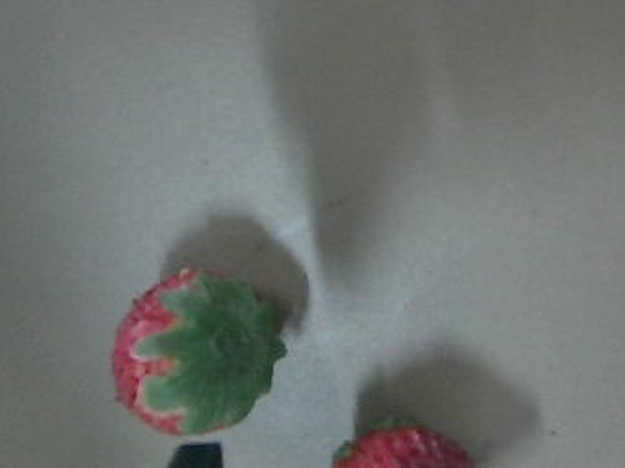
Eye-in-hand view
Question: Checking: how far is the point at x=608, y=113 from my camera right now in m? Number only.
Answer: 0.158

Question: Say whether the point at x=166, y=373 sits closer to the lens than the point at x=145, y=267 does. Write 1 for yes and 0 for no.
Answer: 1

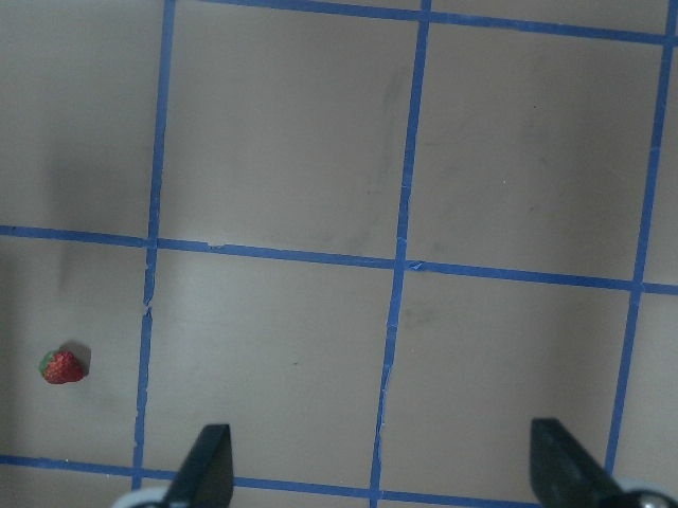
Question: Checking: how far is the point at x=251, y=276 from my camera right now in m? Number only.
Answer: 0.486

